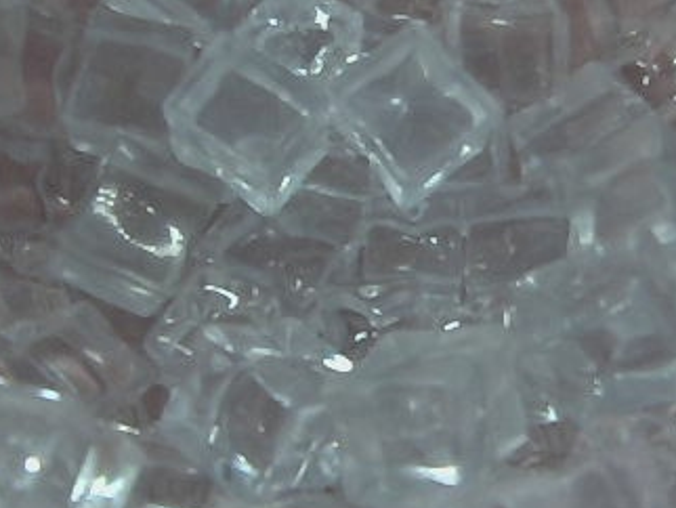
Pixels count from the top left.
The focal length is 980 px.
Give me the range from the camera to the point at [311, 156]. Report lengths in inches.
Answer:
7.3 in
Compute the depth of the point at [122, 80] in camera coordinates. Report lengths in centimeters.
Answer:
19.3 cm
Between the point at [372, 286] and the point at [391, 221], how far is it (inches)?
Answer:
0.5 in
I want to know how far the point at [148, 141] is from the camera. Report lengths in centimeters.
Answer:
19.1 cm
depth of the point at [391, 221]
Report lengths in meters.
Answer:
0.189 m
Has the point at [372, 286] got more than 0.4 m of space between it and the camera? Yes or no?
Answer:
no
